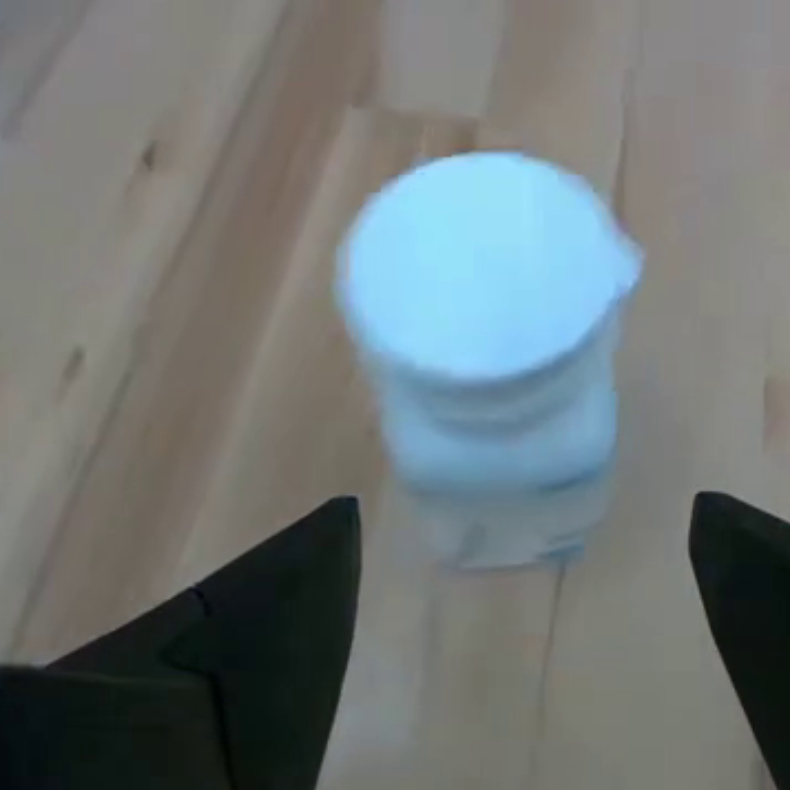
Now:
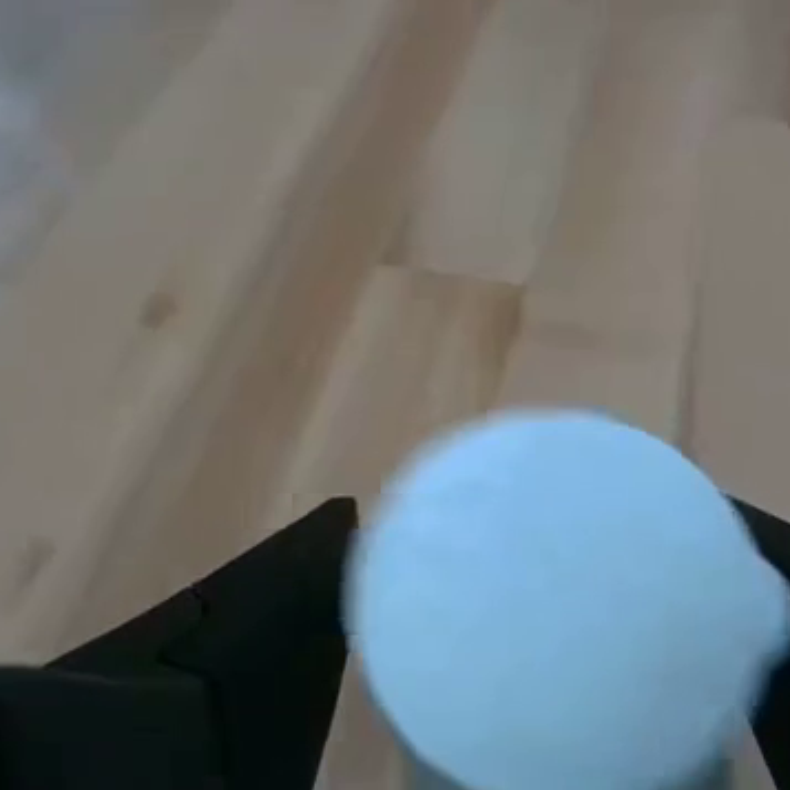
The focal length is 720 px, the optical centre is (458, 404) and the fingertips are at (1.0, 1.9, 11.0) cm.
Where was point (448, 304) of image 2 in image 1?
[410, 140]
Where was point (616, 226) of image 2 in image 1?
[560, 61]
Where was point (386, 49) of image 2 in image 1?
out of view
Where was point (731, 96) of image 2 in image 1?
out of view
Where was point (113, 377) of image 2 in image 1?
[118, 216]
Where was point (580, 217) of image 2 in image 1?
[528, 55]
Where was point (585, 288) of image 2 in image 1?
[532, 117]
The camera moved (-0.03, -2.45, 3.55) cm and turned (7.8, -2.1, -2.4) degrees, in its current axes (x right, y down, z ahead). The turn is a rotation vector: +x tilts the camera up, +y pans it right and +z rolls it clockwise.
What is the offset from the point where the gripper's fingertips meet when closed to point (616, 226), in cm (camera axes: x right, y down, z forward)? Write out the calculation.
In image 1: (560, 61)
Lens distortion: small
Without the rotation = (560, 61) rotated by (-7.8, 2.1, 2.4) degrees = (593, 178)
Parallax in y = 178 - 226 = -48 px
Pixels from centre = 178 - 404 = -226 px
Depth = (focal length * move down - pixels from centre * move ahead) / parallax = (720 * (-2.45) - (-226) * 3.55) / (-48) = (-1764 - (-802.3)) / (-48) = -961.7 / (-48) = 20.0 cm
Right of the camera = (x - centre x) * depth / focal length = (616 - 458) * 20.0 / 720 = 4.4 cm
Down from the camera = (y - centre y) * depth / focal length = (226 - 404) * 20.0 / 720 = -4.9 cm
Offset = (right, down, depth) - fingertips = (4.4, -4.9, 20.0) - (1.0, 1.9, 11.0) = (3.4, -6.8, 9.0) cm
Between the fingers? no
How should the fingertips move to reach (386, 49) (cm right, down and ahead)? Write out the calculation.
In image 1: out of view, so can't triangulate
Estimated depth ~ 26.8 cm
Right of the camera = (x - centre x) * depth / focal length = (386 - 458) * 26.8 / 720 = -2.7 cm
Down from the camera = (y - centre y) * depth / focal length = (49 - 404) * 26.8 / 720 = -13.2 cm
Offset = (right, down, depth) - fingertips = (-2.7, -13.2, 26.8) - (1.0, 1.9, 11.0) = (-3.7, -15.1, 15.8) cm
Between the fingers? no
